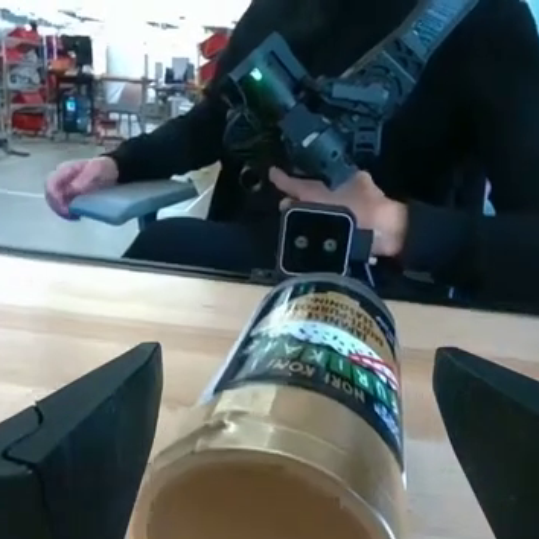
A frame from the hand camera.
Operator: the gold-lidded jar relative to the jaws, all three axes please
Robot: left 6 mm, down 13 mm, back 20 mm
